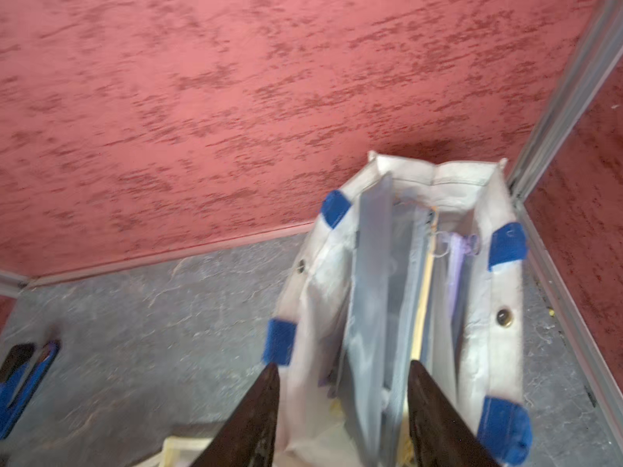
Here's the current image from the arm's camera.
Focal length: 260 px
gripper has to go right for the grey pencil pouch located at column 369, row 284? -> yes
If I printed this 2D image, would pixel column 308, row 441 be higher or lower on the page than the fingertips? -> lower
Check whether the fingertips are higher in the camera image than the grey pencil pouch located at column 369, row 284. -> no
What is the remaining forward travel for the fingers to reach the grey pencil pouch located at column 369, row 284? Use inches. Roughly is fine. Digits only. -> 7
